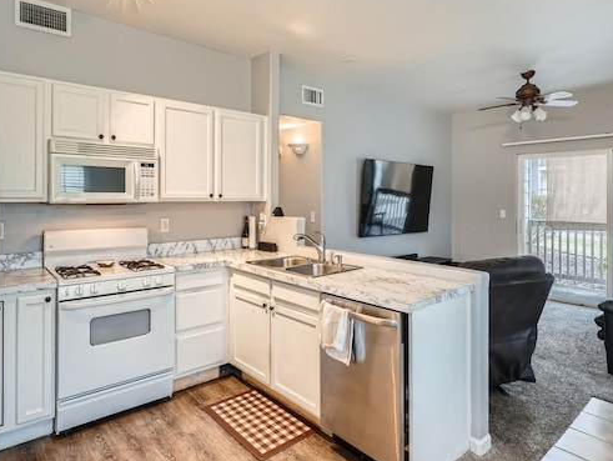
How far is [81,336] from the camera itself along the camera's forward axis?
2.63 metres

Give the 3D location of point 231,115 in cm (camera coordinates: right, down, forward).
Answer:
(-68, -105, 365)

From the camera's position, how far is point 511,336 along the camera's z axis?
297 cm

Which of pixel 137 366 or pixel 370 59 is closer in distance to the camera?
pixel 137 366

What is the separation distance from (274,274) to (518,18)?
2.77 m

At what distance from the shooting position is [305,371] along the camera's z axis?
266cm

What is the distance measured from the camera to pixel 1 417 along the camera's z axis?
2415 millimetres

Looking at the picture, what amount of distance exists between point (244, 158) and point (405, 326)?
2.33m

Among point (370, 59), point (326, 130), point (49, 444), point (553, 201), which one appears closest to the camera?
point (49, 444)

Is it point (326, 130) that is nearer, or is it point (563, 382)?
point (563, 382)

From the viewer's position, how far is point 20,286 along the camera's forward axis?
2433 mm

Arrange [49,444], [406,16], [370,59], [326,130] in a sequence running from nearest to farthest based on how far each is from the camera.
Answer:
[49,444] < [406,16] < [370,59] < [326,130]

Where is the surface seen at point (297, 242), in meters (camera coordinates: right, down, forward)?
(-0.08, 0.10, 3.66)

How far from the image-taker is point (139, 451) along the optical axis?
248 cm

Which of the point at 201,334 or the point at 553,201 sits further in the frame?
the point at 553,201

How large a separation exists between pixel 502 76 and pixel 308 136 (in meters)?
2.39

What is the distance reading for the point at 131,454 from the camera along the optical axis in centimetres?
245

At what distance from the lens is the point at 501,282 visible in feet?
9.04

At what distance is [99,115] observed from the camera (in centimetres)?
295

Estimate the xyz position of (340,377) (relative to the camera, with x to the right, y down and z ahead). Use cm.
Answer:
(19, 82, 235)

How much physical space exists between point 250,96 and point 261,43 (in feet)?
2.01

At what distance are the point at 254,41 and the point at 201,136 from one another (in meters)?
1.02

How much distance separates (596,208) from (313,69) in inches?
167
